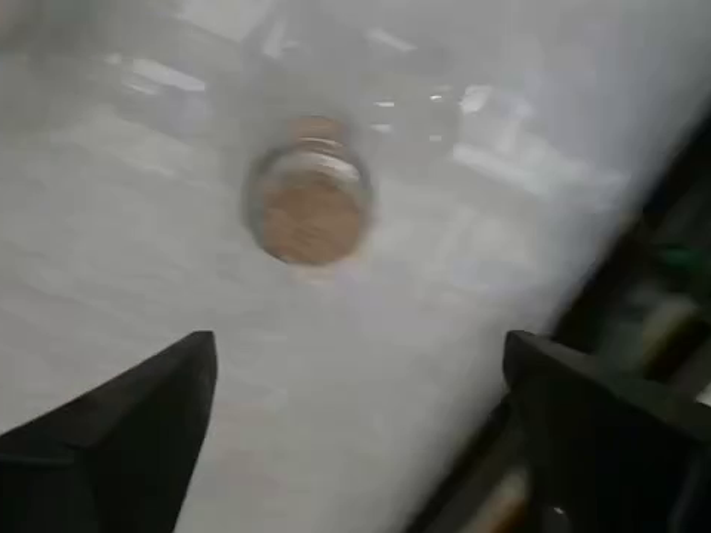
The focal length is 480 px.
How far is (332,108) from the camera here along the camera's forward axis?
18.5 cm

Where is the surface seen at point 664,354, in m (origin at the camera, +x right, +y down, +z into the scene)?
(0.144, 0.041, 0.235)

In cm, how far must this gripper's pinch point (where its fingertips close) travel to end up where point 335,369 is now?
14.1

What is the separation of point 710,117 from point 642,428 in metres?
0.181

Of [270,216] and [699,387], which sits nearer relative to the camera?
[270,216]

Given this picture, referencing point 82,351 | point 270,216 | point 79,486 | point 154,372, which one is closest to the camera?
point 79,486

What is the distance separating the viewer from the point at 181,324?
0.227 meters

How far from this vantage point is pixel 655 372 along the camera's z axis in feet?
0.786

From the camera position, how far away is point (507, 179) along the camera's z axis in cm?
20.4

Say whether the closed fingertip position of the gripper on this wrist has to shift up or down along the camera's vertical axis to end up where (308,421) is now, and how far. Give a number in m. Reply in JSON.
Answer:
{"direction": "down", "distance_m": 0.066}

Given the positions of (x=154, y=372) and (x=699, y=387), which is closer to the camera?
(x=154, y=372)

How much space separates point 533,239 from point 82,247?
7.88 inches

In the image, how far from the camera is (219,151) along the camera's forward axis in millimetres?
190

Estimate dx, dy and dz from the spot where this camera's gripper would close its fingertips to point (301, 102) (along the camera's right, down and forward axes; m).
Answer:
(-0.023, -0.081, 0.073)

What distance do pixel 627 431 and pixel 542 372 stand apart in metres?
0.021

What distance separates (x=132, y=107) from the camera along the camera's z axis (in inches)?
7.06

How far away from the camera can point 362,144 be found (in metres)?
0.193

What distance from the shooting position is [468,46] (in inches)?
7.07

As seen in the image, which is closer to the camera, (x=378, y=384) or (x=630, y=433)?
(x=630, y=433)

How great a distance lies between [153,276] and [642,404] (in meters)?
0.195

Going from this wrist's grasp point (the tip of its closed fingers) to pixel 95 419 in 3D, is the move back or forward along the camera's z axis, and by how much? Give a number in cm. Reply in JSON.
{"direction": "back", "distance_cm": 4.7}

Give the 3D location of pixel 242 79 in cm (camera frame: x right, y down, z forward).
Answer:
(-4.3, -7.0, 17.7)

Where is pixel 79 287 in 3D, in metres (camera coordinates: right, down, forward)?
(-0.128, 0.010, 0.214)

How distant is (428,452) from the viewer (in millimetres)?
278

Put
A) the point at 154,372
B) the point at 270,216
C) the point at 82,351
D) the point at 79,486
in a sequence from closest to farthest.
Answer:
the point at 79,486
the point at 154,372
the point at 270,216
the point at 82,351

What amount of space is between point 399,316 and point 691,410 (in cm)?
16.5

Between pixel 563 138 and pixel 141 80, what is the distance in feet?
0.545
